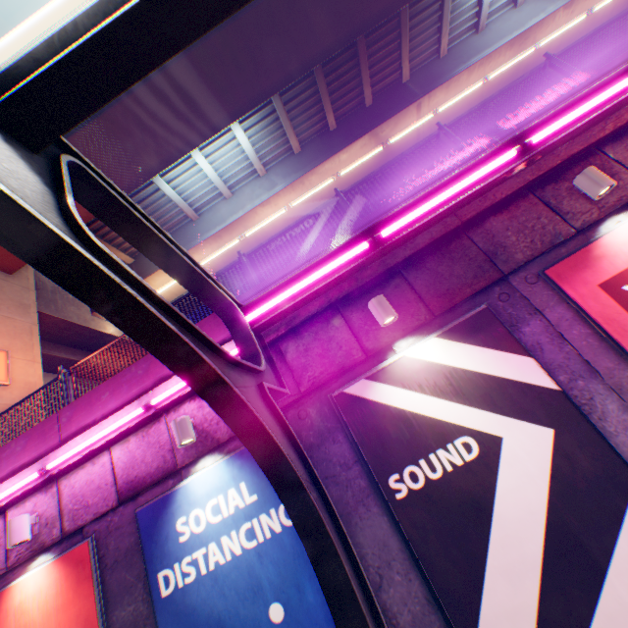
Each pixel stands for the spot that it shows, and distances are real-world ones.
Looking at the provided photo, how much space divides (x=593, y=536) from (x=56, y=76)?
630 centimetres

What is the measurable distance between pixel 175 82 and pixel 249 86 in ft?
6.94

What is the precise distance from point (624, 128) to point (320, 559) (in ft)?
24.4

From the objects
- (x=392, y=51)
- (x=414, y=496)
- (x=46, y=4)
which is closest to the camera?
(x=414, y=496)

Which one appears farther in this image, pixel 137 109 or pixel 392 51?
pixel 392 51

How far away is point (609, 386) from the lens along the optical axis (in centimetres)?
397

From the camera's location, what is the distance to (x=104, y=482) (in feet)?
18.0

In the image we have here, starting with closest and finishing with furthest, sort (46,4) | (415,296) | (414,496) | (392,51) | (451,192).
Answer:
1. (414,496)
2. (451,192)
3. (415,296)
4. (46,4)
5. (392,51)

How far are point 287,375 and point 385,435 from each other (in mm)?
1784

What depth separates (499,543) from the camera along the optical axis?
3.64m

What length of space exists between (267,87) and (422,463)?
10.9m

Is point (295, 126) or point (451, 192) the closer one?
point (451, 192)

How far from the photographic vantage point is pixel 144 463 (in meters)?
5.38

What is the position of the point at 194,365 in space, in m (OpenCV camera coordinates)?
(-1.03, 0.44, 2.71)

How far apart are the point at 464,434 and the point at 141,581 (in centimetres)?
527

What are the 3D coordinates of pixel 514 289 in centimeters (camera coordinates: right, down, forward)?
(298, -36, 467)

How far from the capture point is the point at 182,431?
4.94 meters

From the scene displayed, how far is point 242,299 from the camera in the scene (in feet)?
19.7

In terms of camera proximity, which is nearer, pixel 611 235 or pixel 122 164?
pixel 611 235

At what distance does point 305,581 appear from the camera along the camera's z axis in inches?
160

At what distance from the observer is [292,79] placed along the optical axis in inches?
386

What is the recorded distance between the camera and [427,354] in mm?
4570

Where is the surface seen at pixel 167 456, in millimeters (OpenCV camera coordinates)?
(-2478, 2412, 5305)
